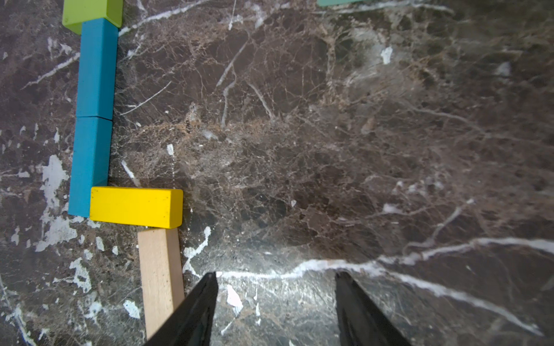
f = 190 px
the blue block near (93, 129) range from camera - 183 millimeters
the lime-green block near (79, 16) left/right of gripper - left
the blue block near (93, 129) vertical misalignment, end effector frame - up: 41 millimeters
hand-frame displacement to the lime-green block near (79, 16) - left: 197 millimeters / up: 133 millimeters / forward: 174 millimeters
